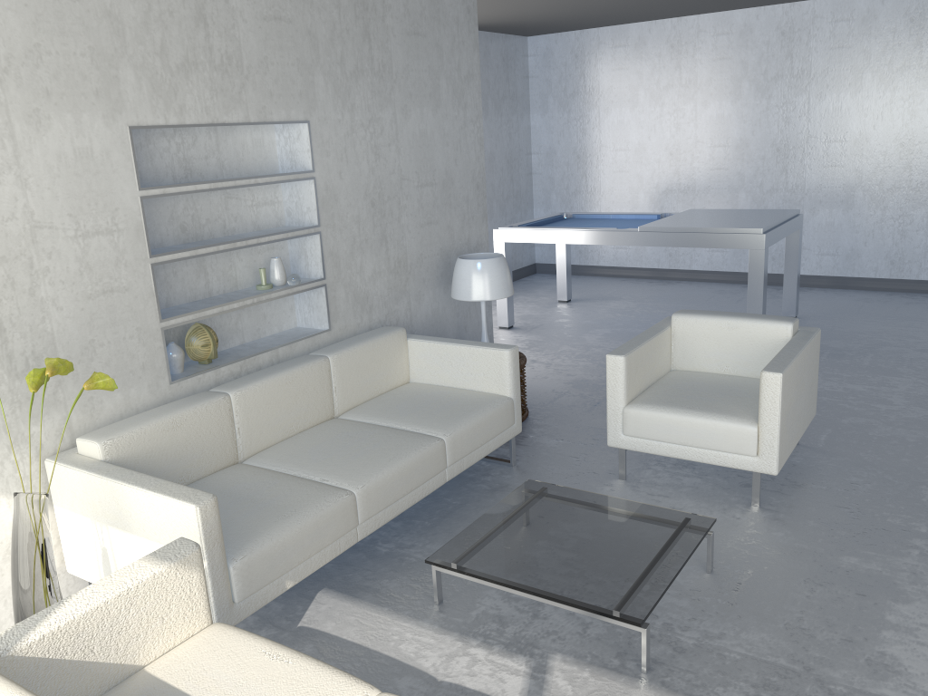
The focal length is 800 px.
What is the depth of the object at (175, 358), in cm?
331.8
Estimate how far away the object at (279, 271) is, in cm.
374.1
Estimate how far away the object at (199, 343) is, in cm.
341.6
